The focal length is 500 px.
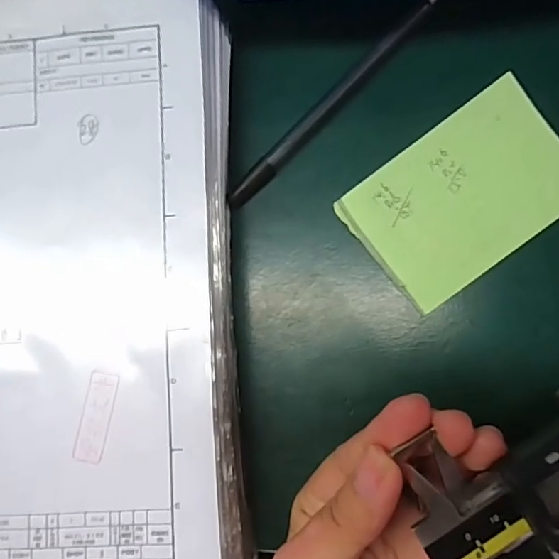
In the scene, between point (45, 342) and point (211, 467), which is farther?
point (45, 342)

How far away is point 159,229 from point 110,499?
0.11 meters

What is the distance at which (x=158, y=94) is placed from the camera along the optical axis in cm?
22.0

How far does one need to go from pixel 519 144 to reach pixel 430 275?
72 mm

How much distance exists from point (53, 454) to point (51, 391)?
2.5 cm

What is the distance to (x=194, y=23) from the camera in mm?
219

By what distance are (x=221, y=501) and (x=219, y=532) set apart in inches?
0.43

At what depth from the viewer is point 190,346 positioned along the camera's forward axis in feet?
0.65

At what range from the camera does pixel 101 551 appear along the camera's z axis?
192 mm

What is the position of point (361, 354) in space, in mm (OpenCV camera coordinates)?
(38, 35, 224)

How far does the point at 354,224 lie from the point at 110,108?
116 mm

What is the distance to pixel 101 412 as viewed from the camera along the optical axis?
0.20 m

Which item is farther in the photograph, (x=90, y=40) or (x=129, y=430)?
(x=90, y=40)

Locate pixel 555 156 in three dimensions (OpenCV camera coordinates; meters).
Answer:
(0.124, -0.055, 0.218)

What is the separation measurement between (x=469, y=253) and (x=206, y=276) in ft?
0.38

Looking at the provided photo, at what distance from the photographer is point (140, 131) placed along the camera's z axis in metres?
0.22

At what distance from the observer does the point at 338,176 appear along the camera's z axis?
0.24m

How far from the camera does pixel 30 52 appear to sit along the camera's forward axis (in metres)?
0.23

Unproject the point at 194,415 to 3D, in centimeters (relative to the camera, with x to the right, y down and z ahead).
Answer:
(-3.3, 5.3, 19.4)

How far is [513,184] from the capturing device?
220 mm
